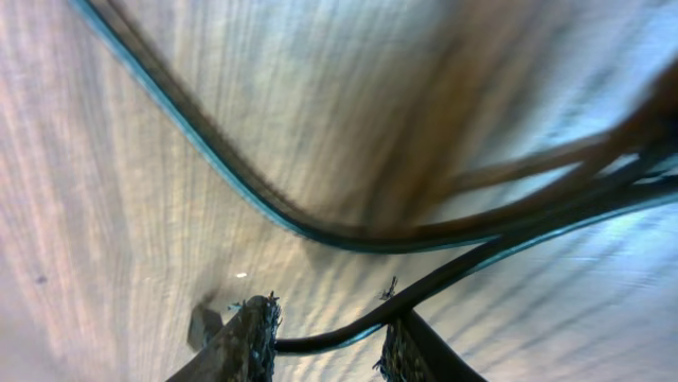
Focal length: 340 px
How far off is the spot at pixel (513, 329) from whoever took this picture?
Somewhere near 10.8cm.
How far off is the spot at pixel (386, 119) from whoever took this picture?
Somewhere near 8.0cm.
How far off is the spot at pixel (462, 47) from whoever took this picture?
Somewhere near 6.7cm.
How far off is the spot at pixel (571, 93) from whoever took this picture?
Somewhere near 6.5cm.
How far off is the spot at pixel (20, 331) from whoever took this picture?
Somewhere near 30.6cm.
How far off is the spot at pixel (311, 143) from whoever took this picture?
Somewhere near 9.1cm.
